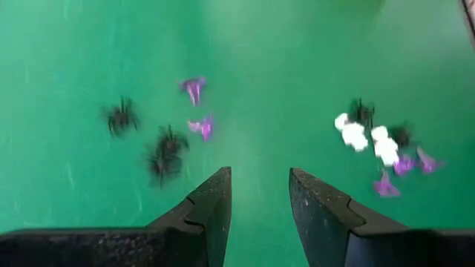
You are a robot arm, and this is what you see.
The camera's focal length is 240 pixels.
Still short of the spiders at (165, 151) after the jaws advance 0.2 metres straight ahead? No.
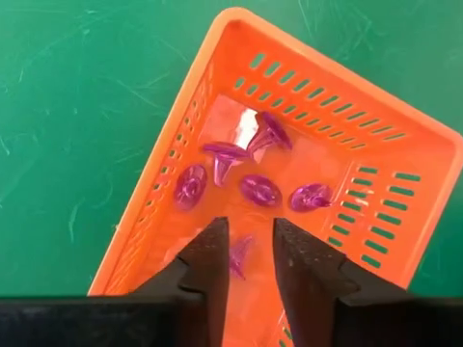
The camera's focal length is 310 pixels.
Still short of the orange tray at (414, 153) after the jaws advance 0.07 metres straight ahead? No.
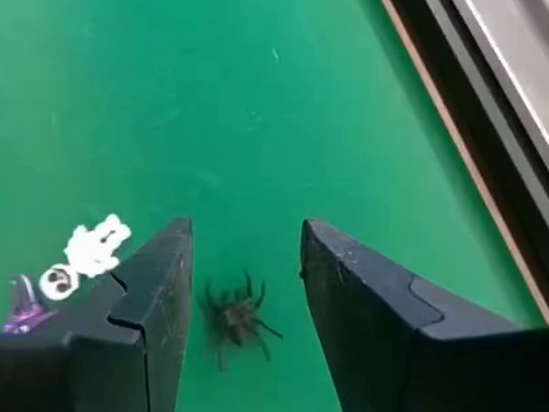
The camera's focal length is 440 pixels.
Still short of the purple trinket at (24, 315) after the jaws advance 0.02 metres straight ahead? Yes.
